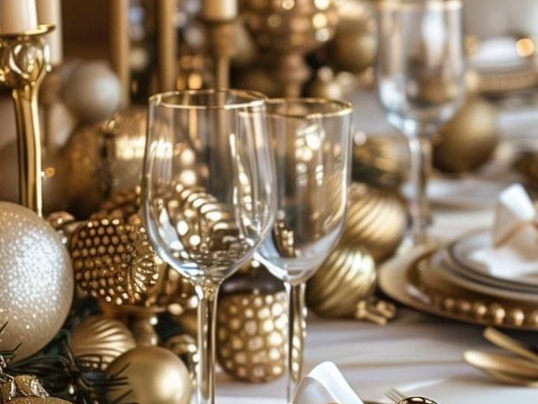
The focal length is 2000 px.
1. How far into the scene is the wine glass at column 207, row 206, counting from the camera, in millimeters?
around 1109 millimeters
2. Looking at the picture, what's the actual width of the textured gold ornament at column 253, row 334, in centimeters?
around 5.8 centimeters
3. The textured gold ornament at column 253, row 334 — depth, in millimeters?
around 1295 millimeters
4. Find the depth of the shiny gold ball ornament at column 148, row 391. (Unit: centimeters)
around 117.0 centimeters
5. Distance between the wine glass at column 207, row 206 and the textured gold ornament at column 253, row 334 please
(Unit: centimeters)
around 20.1 centimeters
